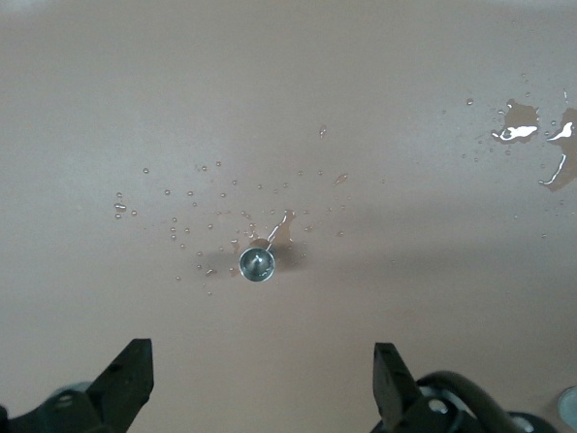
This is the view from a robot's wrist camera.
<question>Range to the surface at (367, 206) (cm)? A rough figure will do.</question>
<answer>62 cm, roughly.</answer>
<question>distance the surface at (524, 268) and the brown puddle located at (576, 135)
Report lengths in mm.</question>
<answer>The distance is about 237 mm.</answer>
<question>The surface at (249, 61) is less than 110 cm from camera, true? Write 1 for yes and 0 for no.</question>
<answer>1</answer>
